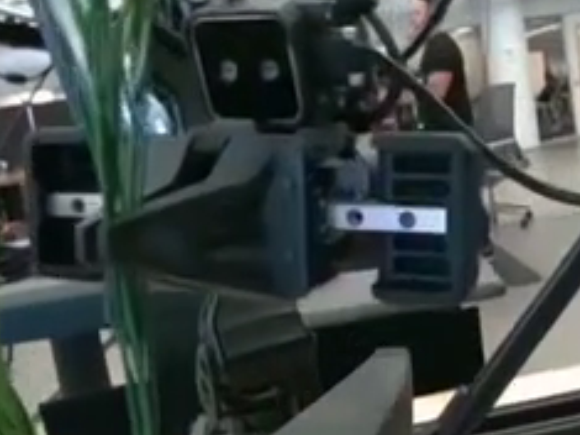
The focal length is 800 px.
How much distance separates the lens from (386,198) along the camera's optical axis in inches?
11.36

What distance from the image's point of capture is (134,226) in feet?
0.811

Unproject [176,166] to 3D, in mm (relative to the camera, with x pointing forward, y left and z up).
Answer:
(292, 38, 17)

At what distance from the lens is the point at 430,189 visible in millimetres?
279

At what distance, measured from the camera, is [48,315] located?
3.243 ft

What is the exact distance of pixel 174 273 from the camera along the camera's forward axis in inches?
10.20

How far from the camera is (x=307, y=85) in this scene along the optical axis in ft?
1.022

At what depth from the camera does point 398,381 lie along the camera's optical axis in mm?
94

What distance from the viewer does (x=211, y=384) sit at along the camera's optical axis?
0.616m

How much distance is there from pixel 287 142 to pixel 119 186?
0.058 m

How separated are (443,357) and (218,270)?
0.760 m

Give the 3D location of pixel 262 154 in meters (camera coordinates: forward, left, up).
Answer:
(0.284, 0.008, 0.022)

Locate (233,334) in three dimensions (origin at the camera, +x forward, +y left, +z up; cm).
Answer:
(61.5, 4.0, -8.8)

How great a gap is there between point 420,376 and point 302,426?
934 mm

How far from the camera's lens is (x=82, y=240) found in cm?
33.1

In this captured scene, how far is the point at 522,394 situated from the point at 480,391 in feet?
0.327

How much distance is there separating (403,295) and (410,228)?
2.6cm
